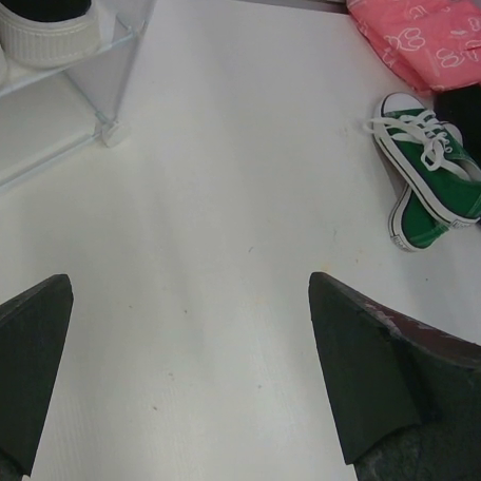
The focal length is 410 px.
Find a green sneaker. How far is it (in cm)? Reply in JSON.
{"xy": [448, 183], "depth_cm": 54.0}
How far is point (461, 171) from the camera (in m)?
0.55
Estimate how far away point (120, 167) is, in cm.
47.2
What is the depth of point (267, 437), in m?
0.43
